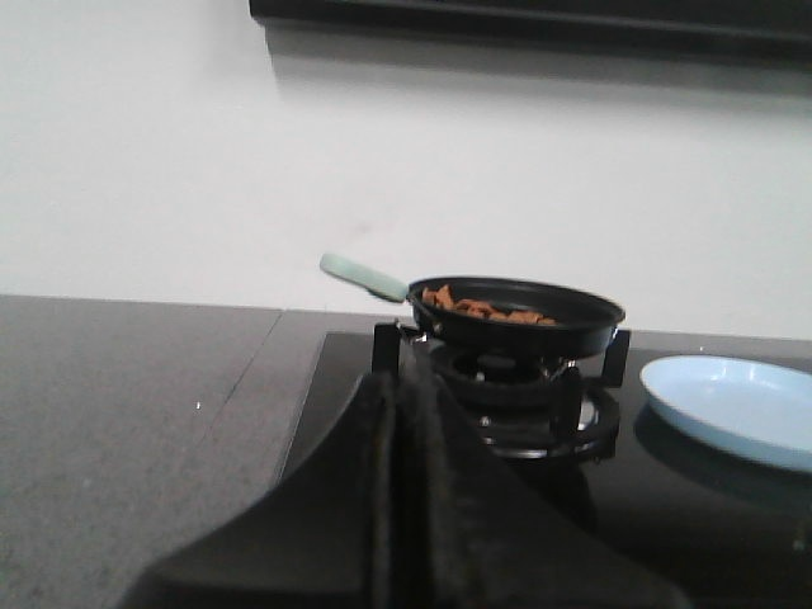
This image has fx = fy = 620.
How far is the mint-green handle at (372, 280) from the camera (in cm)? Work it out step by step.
True span ≈ 6.3 cm
Endpoints: (321, 259), (406, 295)
Apparent span = sqrt((406 - 321)^2 + (295 - 259)^2) = 92 px
Depth = focal length * true span / apparent span = 620 * 6.3 / 92 = 42.5 cm
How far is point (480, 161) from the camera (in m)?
0.72
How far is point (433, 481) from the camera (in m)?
0.09
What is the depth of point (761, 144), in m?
0.73
